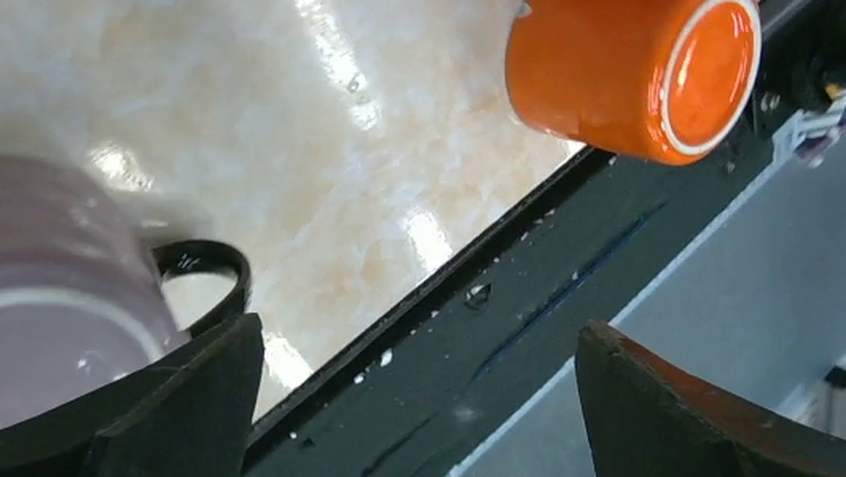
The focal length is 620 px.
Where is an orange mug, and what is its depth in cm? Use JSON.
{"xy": [634, 59], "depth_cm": 25.4}
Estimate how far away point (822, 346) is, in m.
0.712
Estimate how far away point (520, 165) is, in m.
0.345
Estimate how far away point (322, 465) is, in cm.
34.0
